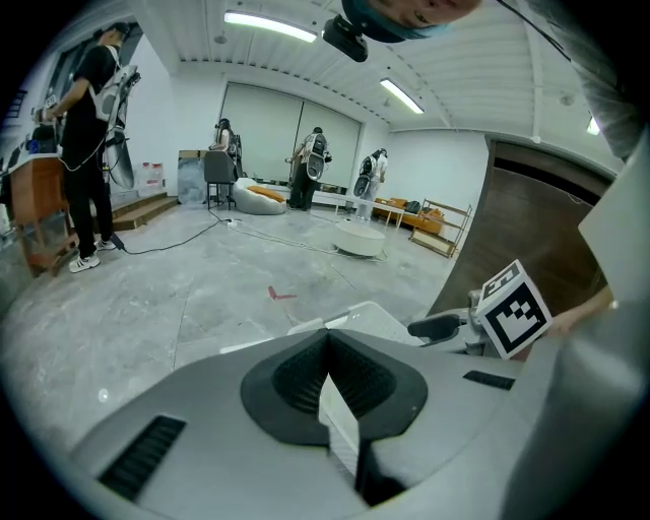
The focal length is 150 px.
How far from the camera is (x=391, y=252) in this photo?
160.5cm

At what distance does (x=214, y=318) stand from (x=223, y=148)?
10.948ft

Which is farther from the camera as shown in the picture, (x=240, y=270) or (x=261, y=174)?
(x=261, y=174)

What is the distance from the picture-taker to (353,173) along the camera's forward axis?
157.11 inches

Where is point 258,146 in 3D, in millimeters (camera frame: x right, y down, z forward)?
(-1484, -2399, 2804)

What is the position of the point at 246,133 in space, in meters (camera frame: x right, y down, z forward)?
(-1.703, -2.617, 2.552)

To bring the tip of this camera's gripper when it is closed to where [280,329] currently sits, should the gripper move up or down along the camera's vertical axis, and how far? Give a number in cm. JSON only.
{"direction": "down", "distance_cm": 21.1}

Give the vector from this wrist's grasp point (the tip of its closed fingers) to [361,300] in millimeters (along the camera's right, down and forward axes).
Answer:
(172, 175, 655)

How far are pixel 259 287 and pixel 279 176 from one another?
11.267ft

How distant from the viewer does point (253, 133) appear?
2612 mm

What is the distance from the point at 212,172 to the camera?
2067 mm

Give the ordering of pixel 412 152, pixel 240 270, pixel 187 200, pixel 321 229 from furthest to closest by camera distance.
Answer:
pixel 412 152 > pixel 187 200 > pixel 321 229 > pixel 240 270

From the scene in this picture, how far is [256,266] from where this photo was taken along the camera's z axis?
81.8cm

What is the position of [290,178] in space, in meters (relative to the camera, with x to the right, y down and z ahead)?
(-0.846, -1.873, 3.433)

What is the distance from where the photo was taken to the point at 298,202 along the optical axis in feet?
10.344

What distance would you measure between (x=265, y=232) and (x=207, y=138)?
2.855 m

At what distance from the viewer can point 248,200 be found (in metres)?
1.992

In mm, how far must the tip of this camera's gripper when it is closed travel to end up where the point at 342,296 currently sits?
672

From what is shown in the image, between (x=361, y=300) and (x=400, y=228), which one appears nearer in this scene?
(x=361, y=300)

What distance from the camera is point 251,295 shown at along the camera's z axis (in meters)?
0.622

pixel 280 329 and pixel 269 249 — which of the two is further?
pixel 269 249

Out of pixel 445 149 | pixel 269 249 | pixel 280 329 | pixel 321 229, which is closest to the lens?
pixel 280 329

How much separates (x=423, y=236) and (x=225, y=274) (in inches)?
109.36

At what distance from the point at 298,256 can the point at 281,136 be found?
11.043 ft

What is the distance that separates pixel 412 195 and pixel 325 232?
137.28 inches

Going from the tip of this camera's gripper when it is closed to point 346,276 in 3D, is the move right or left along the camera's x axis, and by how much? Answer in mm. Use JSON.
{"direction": "right", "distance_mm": 120}

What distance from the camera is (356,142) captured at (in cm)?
364.3
